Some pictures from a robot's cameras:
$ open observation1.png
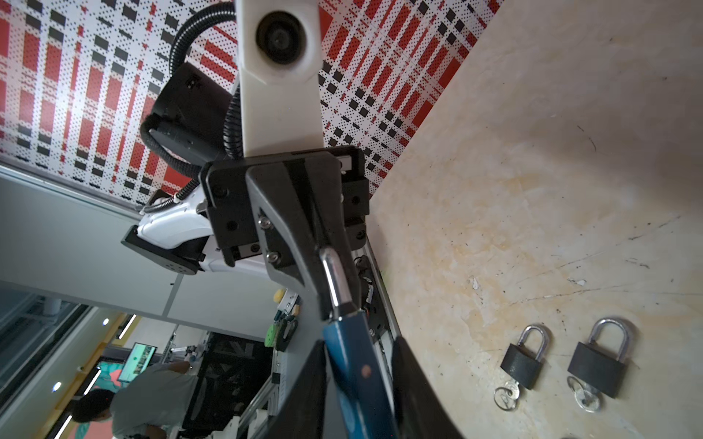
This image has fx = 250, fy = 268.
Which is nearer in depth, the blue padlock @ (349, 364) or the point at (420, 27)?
That's the blue padlock @ (349, 364).
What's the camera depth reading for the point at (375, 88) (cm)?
Close to 65.1 cm.
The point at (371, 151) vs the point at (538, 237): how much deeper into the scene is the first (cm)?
by 42.6 cm
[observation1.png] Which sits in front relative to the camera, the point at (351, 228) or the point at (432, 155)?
It's the point at (351, 228).
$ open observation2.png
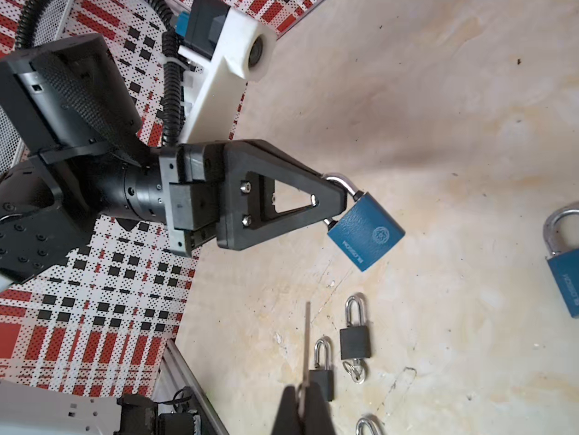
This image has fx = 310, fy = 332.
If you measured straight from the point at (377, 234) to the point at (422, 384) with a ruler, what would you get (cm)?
Roughly 13.8 cm in a straight line.
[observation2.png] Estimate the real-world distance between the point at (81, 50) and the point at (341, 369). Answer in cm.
Close to 32.3 cm.
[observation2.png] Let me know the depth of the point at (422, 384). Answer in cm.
24.3 cm or so.
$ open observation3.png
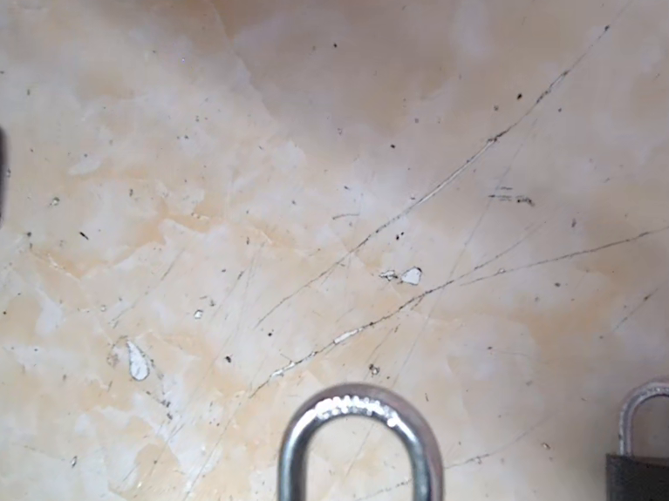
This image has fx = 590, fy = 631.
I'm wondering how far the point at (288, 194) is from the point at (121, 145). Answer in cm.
roughly 8.5 cm
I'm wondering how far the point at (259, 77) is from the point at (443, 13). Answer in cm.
That's roughly 7.9 cm.
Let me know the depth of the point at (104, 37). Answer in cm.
It's 28.7 cm away.
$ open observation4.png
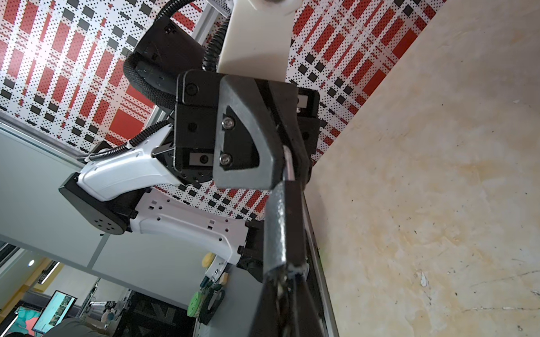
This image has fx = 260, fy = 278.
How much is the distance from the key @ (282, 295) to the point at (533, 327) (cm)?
I get 28.7 cm.
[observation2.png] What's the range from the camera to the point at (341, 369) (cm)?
The point at (341, 369) sits about 31.4 cm away.
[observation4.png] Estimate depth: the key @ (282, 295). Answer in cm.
The camera is 8.7 cm from the key @ (282, 295).
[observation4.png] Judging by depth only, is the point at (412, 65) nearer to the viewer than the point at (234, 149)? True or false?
False
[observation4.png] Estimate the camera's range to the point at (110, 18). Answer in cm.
Close to 60.3 cm.
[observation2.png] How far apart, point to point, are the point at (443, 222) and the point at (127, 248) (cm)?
Looks like 71.2 cm.
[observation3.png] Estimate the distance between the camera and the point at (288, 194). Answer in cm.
It's roughly 24.1 cm from the lens.
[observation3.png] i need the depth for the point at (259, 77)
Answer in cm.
The camera is 25.8 cm from the point at (259, 77).
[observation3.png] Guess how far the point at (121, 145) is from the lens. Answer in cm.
Somewhere near 27.0 cm.
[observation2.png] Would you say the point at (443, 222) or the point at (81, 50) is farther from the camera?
The point at (443, 222) is the more distant one.
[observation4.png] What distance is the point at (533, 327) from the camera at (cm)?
I'd estimate 23.3 cm.
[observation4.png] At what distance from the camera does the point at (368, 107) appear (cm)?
Around 62.1 cm.
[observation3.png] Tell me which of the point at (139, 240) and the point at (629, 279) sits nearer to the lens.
the point at (629, 279)
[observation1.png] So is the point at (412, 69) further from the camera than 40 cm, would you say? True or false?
True
